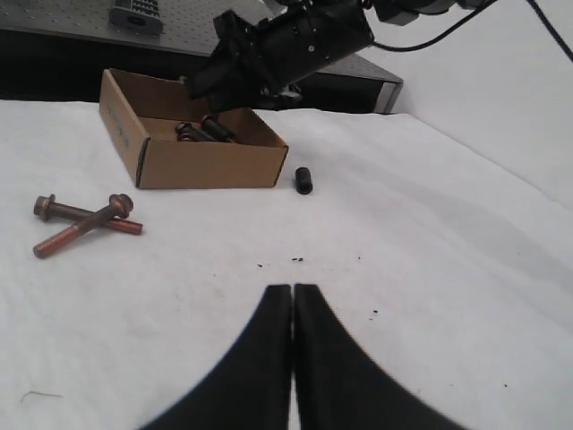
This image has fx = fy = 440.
Range to the point at column 534, row 247? Reply in plain English. Estimated at 561 millimetres.
Estimate depth: the point at column 349, row 260. Reply in plain English. Its depth is about 407 millimetres.
I want to know how far the point at column 312, row 121 is from the camera. Reply in plain English. 705 millimetres or so.
Judging from the image, how far is the point at column 534, row 247 from the point at column 517, row 215? Reply in plain English. approx 88 millimetres
